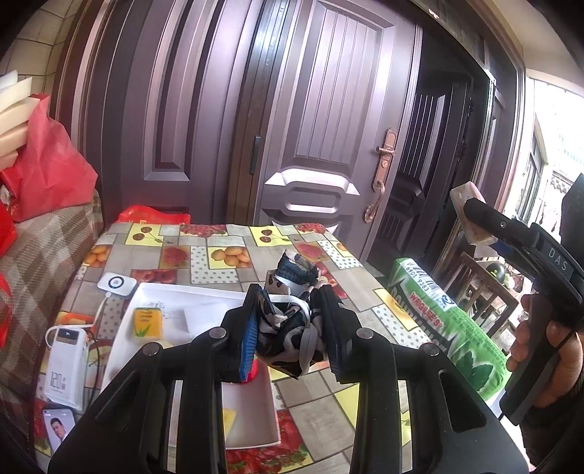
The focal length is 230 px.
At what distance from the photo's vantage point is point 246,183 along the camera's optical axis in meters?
0.821

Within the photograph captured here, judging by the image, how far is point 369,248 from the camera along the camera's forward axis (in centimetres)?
135.4

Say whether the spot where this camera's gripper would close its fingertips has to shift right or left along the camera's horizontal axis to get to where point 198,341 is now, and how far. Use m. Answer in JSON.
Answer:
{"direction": "left", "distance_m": 0.033}

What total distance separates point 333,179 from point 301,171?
173mm

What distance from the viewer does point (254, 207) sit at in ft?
2.883

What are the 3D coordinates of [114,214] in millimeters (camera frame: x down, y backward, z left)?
(-103, -735, 735)

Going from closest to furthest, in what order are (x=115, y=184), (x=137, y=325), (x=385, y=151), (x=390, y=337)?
(x=137, y=325)
(x=390, y=337)
(x=115, y=184)
(x=385, y=151)

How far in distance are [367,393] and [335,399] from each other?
1.132 ft

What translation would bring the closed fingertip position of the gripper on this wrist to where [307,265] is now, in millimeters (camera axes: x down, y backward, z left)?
(-18, -5, -11)

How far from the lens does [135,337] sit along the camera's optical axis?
285 millimetres

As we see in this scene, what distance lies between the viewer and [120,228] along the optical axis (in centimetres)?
57.1

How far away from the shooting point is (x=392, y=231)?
6.430 ft

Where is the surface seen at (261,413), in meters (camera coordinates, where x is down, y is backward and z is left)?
(0.262, -0.261, 0.040)

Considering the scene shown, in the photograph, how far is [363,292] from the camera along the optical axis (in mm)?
575

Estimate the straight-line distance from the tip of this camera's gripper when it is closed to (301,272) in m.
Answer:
0.017

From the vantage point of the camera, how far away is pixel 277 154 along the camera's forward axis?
93.9 cm

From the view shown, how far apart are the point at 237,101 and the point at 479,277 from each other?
1.163 meters

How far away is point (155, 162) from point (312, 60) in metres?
0.802

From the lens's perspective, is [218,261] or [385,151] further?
[385,151]

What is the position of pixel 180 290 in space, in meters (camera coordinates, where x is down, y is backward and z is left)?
(0.105, -0.414, 0.221)

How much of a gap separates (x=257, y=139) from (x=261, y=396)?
2.499ft

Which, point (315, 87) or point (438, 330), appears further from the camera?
point (315, 87)

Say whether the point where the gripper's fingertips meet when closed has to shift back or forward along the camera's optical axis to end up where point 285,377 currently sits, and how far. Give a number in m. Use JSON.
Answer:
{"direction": "forward", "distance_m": 0.204}

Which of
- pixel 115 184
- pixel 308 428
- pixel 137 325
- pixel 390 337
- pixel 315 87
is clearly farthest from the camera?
pixel 315 87

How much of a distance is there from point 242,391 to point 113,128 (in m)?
0.942

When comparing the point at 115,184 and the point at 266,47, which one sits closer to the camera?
the point at 266,47

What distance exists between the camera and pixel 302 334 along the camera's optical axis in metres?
0.097
